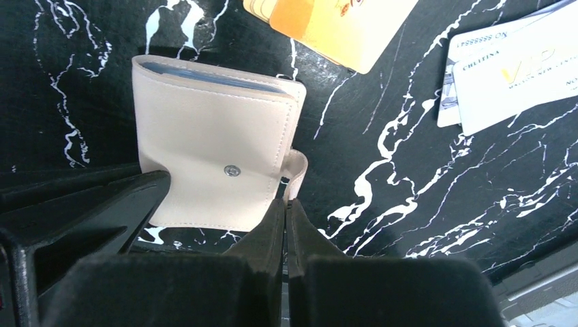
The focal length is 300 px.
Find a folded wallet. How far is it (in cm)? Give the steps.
Location: (211, 157)
Opposite edges: (138, 141), (290, 147)
Span in pixels = √((290 − 138)² + (147 − 141)²) = 152 px
Actual span ≈ 7.8 cm
Depth = focal length × actual span ÷ span in pixels = 300 × 7.8 ÷ 152 = 15.4 cm
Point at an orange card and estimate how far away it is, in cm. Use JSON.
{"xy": [330, 27], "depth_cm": 12.9}
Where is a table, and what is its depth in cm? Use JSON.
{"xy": [422, 177], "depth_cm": 20.8}
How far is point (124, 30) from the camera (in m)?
0.125
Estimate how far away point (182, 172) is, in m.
0.161
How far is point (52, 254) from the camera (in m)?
0.109
